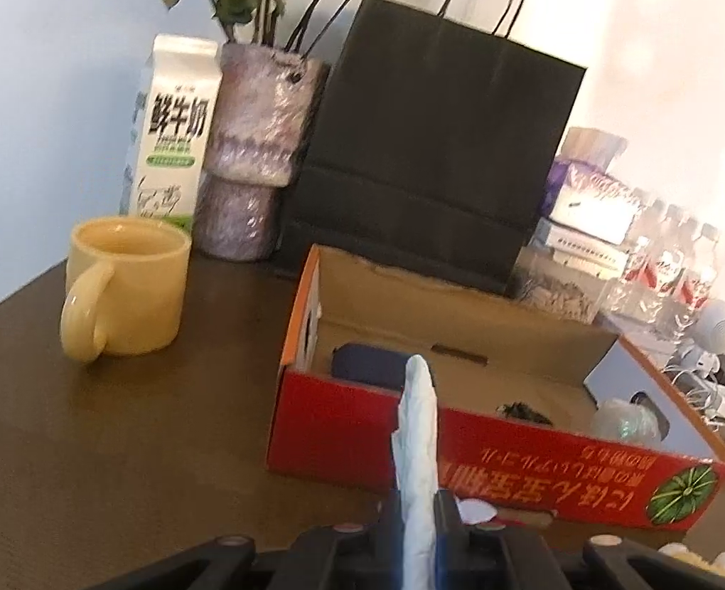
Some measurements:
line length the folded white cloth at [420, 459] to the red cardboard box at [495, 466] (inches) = 7.0
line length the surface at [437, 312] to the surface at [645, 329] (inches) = 12.1
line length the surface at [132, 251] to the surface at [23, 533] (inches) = 10.2
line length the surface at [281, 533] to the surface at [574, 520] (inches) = 7.8
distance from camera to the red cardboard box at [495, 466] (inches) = 11.5
